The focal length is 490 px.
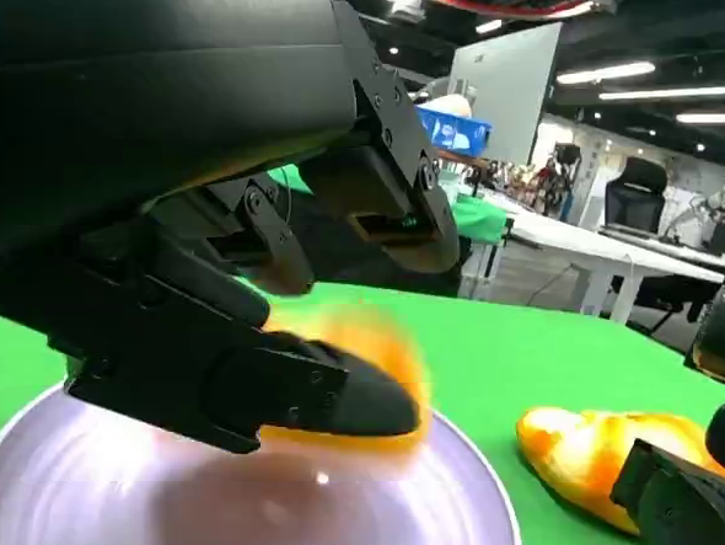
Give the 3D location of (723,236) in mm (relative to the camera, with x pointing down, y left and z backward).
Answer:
(-174, -1759, -2322)

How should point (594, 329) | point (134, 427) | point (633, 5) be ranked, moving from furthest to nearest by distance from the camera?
point (633, 5), point (594, 329), point (134, 427)

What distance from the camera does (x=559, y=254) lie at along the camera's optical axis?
1.08 metres

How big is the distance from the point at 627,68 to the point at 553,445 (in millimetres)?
6207

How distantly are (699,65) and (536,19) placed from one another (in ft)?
6.24

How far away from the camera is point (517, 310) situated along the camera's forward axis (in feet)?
2.00

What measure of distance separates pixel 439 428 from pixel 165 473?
130mm

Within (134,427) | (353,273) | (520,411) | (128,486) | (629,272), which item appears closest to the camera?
(128,486)

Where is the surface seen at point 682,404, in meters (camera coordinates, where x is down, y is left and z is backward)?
(0.114, -0.275, -0.412)

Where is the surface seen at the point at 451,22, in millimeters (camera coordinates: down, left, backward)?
(-3180, -1130, -6059)

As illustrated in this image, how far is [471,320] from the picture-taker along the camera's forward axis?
527 mm

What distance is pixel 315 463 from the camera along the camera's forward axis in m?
0.23

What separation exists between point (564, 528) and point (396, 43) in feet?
21.36

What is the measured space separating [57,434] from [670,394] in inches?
18.30

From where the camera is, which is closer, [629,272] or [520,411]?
[520,411]

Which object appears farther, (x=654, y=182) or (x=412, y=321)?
(x=654, y=182)

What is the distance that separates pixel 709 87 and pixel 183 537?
656.2cm

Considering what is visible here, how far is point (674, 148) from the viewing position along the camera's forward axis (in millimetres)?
5553

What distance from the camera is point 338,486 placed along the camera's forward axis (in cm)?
22.0

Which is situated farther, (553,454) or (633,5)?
(633,5)

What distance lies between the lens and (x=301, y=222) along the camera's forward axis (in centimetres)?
87.0

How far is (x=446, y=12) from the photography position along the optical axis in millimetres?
6016

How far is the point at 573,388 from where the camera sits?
0.40 m
